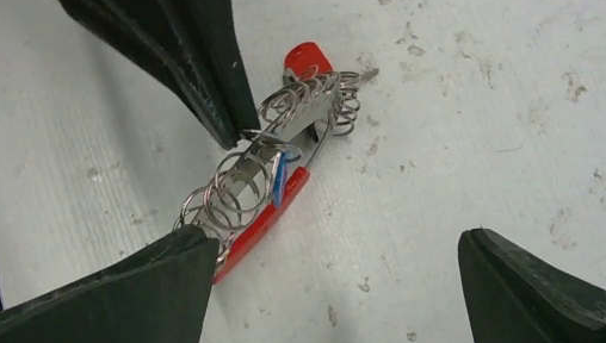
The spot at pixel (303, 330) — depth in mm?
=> 276 mm
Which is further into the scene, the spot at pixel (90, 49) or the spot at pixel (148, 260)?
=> The spot at pixel (90, 49)
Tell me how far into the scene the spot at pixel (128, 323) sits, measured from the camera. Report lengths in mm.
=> 95 mm
